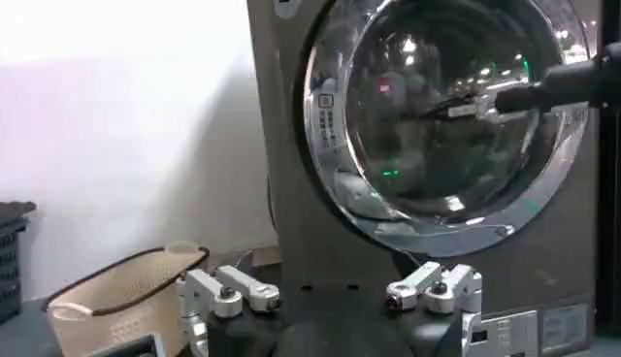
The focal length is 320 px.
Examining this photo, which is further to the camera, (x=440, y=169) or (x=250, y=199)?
(x=250, y=199)

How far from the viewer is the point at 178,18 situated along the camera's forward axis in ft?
4.37

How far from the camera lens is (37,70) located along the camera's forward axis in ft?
4.16

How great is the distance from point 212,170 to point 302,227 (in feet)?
3.13

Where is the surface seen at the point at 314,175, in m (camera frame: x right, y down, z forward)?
(0.011, -0.006, 0.545)

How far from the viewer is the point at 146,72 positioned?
1340mm

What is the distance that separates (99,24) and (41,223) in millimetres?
869

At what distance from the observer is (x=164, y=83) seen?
1357 mm

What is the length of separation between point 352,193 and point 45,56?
143.7cm

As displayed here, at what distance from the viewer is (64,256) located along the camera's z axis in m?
1.40

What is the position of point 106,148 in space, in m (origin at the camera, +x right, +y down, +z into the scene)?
(-0.859, -0.127, 1.352)

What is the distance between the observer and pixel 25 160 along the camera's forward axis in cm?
130.1

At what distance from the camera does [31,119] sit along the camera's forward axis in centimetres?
128.3

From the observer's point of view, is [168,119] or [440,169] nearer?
[440,169]

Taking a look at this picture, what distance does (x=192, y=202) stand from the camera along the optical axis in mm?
1447

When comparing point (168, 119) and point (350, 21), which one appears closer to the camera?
point (350, 21)

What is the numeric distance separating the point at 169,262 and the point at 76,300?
27.9cm
